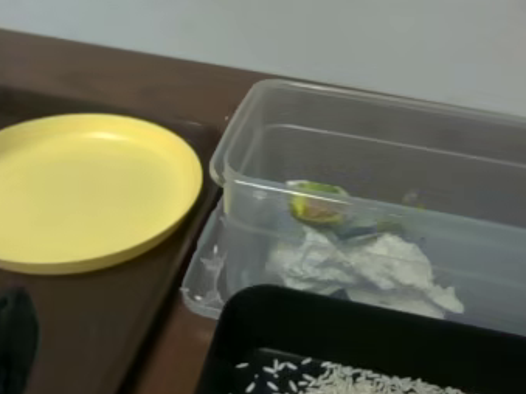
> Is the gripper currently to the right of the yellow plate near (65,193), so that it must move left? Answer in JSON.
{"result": true}
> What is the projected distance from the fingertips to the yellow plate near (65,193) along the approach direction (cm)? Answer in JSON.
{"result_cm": 25.6}
